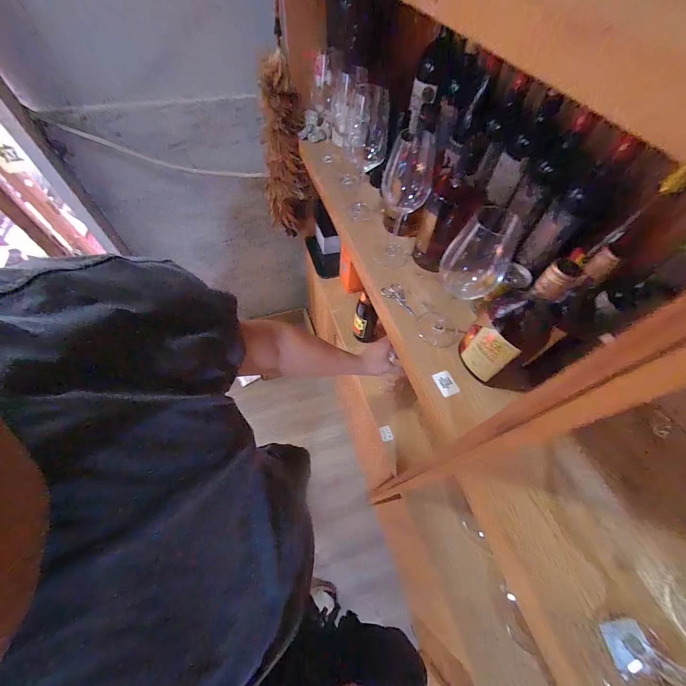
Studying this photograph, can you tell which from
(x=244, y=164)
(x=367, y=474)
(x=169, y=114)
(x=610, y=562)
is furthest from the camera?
(x=367, y=474)

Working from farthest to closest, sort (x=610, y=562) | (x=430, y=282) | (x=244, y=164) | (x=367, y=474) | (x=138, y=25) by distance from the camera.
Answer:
(x=367, y=474)
(x=244, y=164)
(x=138, y=25)
(x=430, y=282)
(x=610, y=562)

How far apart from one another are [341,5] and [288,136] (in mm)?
397

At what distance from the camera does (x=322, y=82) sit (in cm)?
69.4

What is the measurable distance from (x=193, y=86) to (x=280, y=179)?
1.005 ft

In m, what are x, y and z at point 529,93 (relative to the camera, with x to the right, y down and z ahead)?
(0.285, -0.380, 0.442)

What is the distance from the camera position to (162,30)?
0.68 m

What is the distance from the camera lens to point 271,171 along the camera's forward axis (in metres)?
0.94

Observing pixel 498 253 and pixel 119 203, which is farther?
pixel 119 203

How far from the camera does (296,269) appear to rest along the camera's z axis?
1362mm

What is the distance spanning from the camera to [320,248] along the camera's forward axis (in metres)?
1.19

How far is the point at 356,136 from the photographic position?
639 mm

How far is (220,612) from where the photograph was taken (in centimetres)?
24.5

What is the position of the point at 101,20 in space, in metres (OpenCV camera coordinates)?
(-0.548, -0.729, 0.656)

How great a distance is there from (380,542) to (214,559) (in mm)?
1248

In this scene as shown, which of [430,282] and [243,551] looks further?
[430,282]

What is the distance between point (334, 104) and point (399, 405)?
2.571 ft

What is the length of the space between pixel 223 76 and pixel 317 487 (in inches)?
62.14

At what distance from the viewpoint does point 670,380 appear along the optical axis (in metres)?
0.37

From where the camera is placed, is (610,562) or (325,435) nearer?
(610,562)

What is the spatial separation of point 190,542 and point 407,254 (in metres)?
0.57

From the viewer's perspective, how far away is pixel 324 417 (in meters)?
1.56

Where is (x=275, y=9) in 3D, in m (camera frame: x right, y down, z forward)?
(-0.143, -0.706, 0.613)
